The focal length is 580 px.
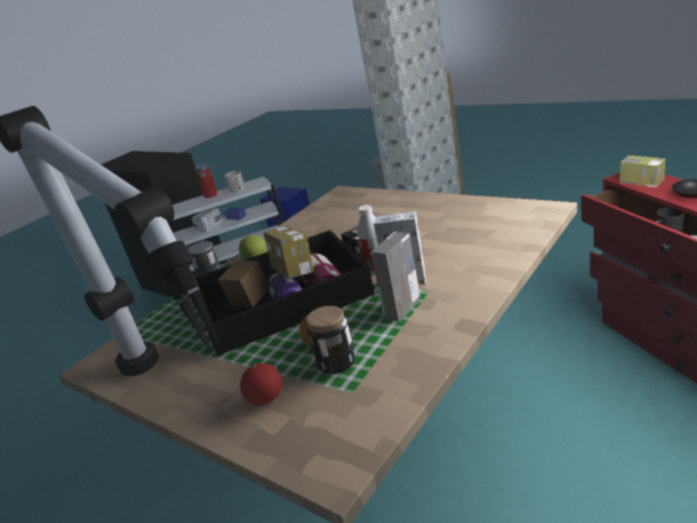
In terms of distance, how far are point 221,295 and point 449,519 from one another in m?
0.972

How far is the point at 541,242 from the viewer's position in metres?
1.394

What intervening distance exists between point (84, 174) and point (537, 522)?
151.5cm

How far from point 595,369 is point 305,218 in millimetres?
1244

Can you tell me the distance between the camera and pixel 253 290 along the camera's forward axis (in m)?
1.303

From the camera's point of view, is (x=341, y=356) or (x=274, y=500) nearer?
(x=341, y=356)

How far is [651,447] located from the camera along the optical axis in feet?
5.967

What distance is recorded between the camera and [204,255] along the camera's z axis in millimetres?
1458

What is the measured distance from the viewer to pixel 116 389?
1.213 m

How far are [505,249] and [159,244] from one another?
827 mm

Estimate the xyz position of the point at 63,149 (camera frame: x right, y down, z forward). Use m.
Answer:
(-0.498, -0.196, 1.006)

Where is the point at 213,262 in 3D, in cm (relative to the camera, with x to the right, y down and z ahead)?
(-34.8, 0.3, 147.9)

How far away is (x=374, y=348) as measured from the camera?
1.158 meters

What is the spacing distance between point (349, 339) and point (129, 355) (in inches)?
19.40

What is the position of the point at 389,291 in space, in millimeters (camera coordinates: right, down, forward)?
(84, 62, 1191)

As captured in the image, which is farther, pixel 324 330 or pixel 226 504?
pixel 226 504

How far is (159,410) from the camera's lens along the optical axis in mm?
1123

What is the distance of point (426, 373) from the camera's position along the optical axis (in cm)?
106.0

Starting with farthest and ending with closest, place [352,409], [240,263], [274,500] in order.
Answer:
[274,500] > [240,263] > [352,409]

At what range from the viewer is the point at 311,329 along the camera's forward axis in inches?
42.25

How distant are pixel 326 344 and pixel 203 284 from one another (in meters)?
0.499

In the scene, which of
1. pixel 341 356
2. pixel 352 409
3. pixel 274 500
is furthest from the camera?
pixel 274 500

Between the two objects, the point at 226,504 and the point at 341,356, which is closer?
the point at 341,356
